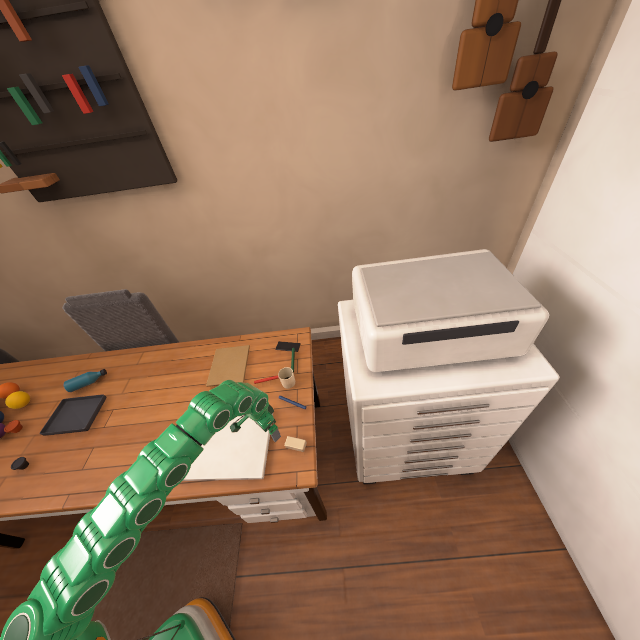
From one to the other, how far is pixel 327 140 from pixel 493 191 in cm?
112.9

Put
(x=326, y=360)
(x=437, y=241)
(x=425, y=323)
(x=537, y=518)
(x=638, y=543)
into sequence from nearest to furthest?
(x=425, y=323), (x=638, y=543), (x=537, y=518), (x=437, y=241), (x=326, y=360)

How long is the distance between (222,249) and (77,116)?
0.944 metres

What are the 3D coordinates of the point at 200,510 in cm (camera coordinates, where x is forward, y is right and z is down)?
(169.8, -72.4, 115.5)

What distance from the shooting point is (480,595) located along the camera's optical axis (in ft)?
4.306

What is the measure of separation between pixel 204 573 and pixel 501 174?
112.41 inches

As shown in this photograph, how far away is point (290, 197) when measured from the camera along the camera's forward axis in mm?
1782

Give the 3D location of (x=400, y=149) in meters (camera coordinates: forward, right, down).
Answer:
(1.628, 0.468, -0.991)

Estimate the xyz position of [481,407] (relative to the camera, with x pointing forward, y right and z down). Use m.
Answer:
(1.012, 0.583, 0.316)

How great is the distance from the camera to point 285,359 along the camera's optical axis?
145.8 cm

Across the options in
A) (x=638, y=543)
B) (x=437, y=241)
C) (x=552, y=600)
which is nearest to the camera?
(x=638, y=543)

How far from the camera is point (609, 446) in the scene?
109.7 cm

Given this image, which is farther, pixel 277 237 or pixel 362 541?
pixel 277 237

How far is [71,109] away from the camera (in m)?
1.377

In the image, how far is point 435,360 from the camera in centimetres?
99.0

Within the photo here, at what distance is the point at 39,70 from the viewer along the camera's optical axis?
1276 millimetres

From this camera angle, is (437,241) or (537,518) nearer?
(537,518)

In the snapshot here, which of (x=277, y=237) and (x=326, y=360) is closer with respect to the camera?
(x=277, y=237)

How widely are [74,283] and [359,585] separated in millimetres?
2713

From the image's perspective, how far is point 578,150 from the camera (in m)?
1.077

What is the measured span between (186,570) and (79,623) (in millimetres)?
1189

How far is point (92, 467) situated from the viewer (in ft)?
3.823

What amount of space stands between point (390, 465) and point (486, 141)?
6.189 ft
